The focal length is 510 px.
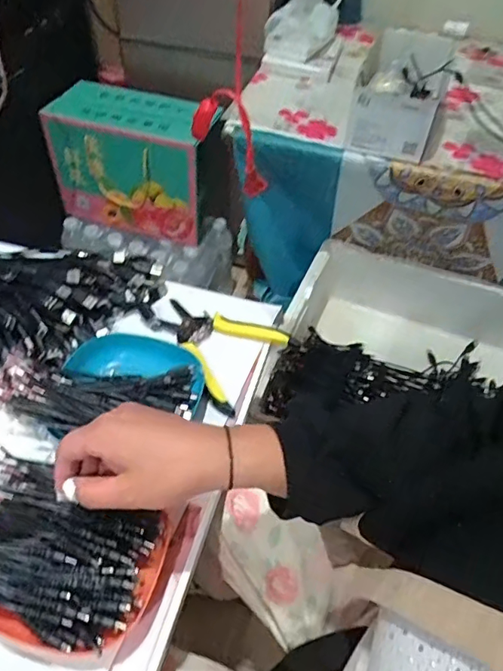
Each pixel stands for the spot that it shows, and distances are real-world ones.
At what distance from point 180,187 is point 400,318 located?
1.681 ft

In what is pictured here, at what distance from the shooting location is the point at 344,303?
1055 millimetres

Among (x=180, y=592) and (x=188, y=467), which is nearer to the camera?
(x=188, y=467)

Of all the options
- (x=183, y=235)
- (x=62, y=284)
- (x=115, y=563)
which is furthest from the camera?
(x=183, y=235)

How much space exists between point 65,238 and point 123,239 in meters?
0.139

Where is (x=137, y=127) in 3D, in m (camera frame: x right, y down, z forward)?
(-0.212, -0.387, 0.951)

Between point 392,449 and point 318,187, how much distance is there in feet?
1.926

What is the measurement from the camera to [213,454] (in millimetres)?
340

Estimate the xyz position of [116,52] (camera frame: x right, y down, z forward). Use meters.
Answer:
(-0.286, -0.597, 1.082)

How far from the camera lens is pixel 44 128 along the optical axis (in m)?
1.020

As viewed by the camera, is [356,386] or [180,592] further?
[356,386]

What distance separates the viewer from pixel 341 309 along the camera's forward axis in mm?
1063

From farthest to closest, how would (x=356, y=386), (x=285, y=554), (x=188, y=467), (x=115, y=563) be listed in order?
1. (x=356, y=386)
2. (x=285, y=554)
3. (x=115, y=563)
4. (x=188, y=467)

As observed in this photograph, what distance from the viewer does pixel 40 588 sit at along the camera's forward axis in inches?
14.17

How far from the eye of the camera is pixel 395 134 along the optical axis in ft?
2.501

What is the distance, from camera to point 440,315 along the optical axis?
1010 mm

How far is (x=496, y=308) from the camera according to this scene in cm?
95.7

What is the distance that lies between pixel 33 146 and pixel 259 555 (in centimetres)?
93.3

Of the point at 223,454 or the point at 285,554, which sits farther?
the point at 285,554

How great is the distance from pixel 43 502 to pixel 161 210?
0.753 m

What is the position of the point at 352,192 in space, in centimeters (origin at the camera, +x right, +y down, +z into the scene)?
(16.7, -23.7, 85.4)

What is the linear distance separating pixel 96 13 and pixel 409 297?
84.5cm

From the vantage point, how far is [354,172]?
812mm
